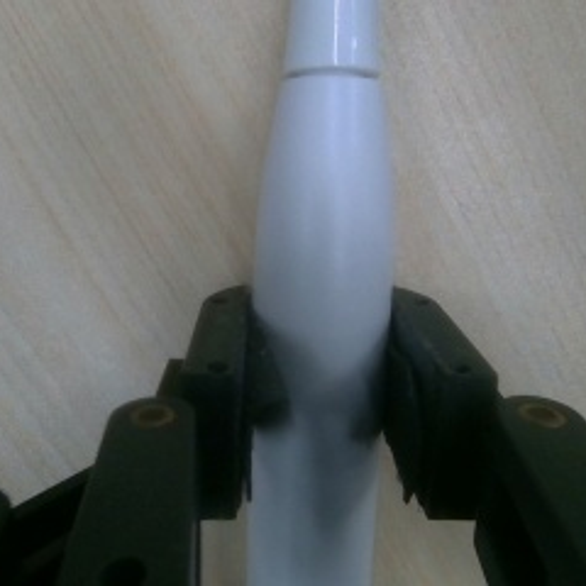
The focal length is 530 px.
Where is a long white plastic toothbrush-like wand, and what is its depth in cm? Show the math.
Pixel: (321, 286)
Edge pixels: (254, 291), (388, 294)
Size in pixels = √((388 − 254)² + (294 − 291)²) = 134 px
Physical size ≈ 2.2 cm
Distance = focal length × physical size ÷ size in pixels = 530 × 2.2 ÷ 134 = 8.7 cm
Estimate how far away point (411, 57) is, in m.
0.099
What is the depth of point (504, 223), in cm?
10.7
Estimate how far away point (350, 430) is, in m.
0.086
